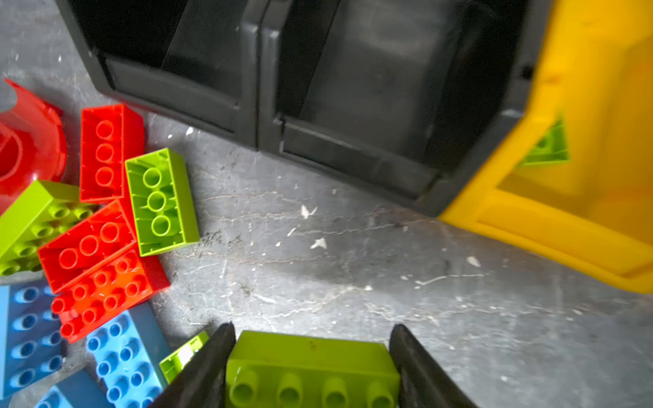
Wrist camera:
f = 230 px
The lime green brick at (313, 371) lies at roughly 0.071 m from the camera.
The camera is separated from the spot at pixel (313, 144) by 0.136 m.
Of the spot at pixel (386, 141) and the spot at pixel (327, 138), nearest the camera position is the spot at pixel (327, 138).
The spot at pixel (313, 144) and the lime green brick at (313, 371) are 0.104 m apart.
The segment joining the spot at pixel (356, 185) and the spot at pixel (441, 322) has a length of 0.111 m.
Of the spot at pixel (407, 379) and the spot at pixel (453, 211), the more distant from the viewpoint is the spot at pixel (453, 211).
